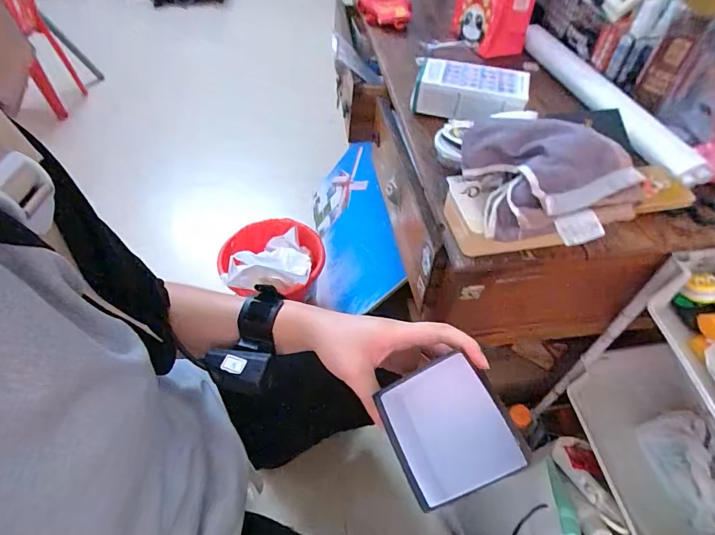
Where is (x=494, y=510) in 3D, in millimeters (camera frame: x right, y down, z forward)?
(249, 441, 733)

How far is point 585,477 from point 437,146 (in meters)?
0.580

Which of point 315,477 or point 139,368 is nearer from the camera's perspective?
point 139,368

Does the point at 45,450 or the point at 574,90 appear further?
the point at 574,90

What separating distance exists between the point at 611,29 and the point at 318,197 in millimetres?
947

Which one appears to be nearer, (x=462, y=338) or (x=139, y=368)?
(x=139, y=368)

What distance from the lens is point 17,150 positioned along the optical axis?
0.691 feet

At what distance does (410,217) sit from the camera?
62.1cm

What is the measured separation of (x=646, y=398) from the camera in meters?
0.662

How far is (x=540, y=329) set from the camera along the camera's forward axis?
57.9cm

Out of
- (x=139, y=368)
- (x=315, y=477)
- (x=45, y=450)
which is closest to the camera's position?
(x=45, y=450)

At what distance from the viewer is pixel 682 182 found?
465 millimetres

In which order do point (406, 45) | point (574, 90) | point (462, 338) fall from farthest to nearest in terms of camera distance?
point (406, 45), point (574, 90), point (462, 338)

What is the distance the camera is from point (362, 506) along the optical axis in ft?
2.732

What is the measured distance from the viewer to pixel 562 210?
0.349 metres

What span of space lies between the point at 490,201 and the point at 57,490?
14.54 inches

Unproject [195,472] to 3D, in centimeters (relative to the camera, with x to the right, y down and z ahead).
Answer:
(-14.8, 18.8, 37.3)

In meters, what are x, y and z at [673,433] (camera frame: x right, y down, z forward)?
(0.479, 0.250, 0.609)

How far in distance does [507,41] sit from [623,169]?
43.6cm

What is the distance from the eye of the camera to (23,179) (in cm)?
21.7

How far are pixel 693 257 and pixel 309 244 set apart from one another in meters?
0.757

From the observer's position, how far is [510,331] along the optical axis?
57.8cm

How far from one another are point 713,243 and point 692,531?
1.405 feet
